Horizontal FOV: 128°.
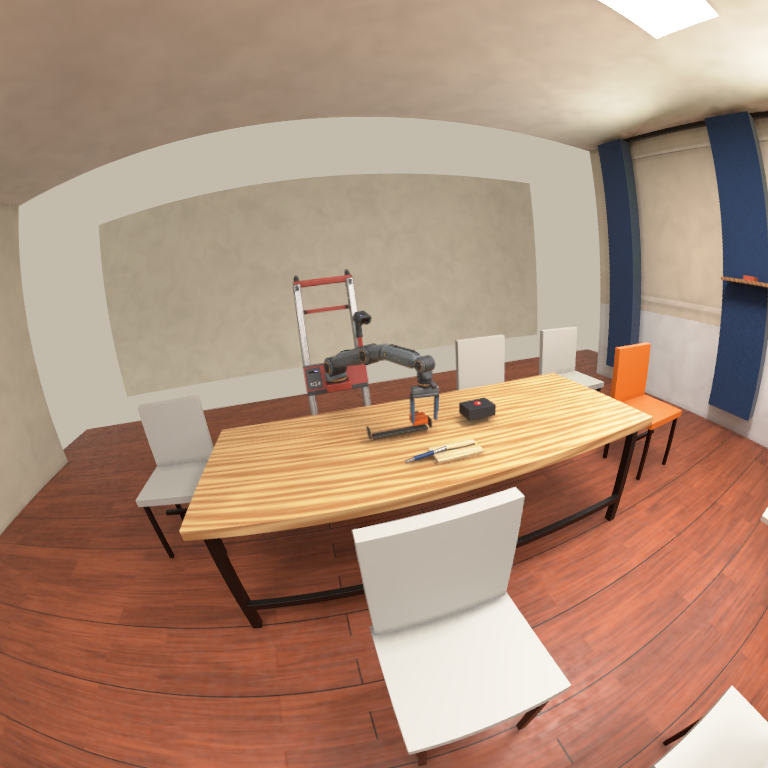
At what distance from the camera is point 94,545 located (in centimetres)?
176.3

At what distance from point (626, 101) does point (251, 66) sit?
3.335m

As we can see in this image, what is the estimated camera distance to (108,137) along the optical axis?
180.6cm

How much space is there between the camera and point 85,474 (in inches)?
108.26

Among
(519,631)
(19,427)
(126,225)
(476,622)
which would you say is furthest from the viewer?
(126,225)

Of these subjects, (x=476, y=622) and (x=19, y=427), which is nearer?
(x=476, y=622)

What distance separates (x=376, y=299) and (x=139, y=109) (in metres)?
5.043

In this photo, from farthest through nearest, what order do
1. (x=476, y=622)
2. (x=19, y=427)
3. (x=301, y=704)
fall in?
1. (x=19, y=427)
2. (x=301, y=704)
3. (x=476, y=622)

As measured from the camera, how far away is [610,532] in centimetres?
168.1

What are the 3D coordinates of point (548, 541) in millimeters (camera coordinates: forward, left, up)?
(1749, -987, -945)

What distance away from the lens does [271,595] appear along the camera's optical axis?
61.53 inches

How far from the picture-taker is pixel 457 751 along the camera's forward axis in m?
0.717

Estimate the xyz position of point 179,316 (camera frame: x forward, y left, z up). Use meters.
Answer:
(5.464, 3.762, 1.242)

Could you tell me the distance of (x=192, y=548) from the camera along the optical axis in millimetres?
1888

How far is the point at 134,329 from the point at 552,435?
22.435 ft

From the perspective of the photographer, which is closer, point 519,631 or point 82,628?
point 519,631

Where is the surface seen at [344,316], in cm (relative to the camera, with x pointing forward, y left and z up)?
(623.0, 72.9, 124.7)

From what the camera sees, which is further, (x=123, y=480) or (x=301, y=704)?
(x=123, y=480)

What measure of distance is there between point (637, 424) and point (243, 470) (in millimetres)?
2008

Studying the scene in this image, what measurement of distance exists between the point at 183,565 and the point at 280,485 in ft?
3.941

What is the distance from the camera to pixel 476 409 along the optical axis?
1.692m

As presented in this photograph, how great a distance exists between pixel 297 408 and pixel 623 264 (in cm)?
454.1

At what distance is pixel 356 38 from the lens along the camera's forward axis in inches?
58.21
